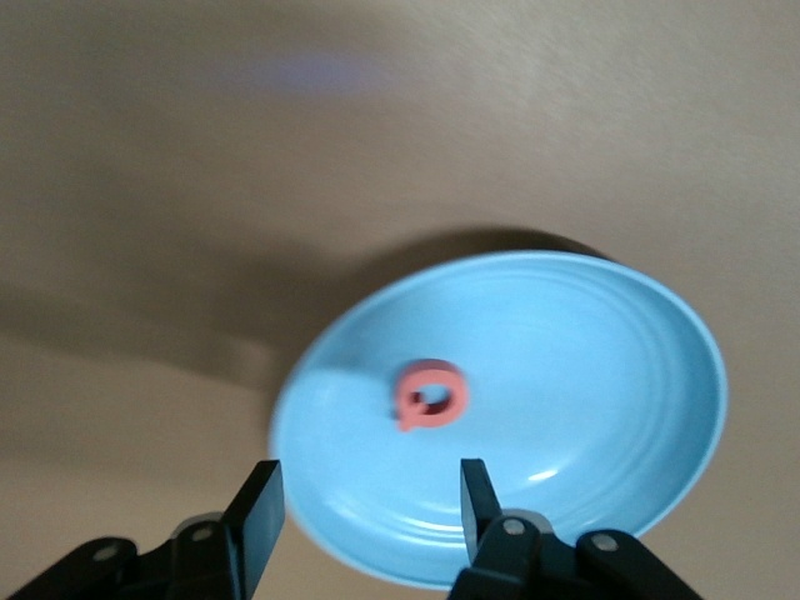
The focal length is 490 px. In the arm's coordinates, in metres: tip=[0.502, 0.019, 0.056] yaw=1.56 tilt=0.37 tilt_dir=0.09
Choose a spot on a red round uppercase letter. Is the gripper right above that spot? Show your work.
Red round uppercase letter: pixel (431, 393)
Spot straight below the gripper: (371, 385)
Offset right in the picture ≈ 0.026 m
Offset up in the picture ≈ -0.005 m
Picture right, in the arm's axes = (cos(yaw), sin(yaw)) = (cos(1.56), sin(1.56)) = (0.011, 1.000)
Picture up, in the arm's axes = (-sin(yaw), cos(yaw)) = (-1.000, 0.011)
Move = offset right × picture right + offset up × picture up = 0.026 × (0.011, 1.000) + (-0.005) × (-1.000, 0.011) = (0.005, 0.026) m
Goal = tip + move = (0.502, 0.019) + (0.005, 0.026) = (0.507, 0.045) m
Length of the move = √(0.005² + 0.026²) = 0.026 m
Lined up (within 0.02 m)? 0.026 ≥ 0.02, so no
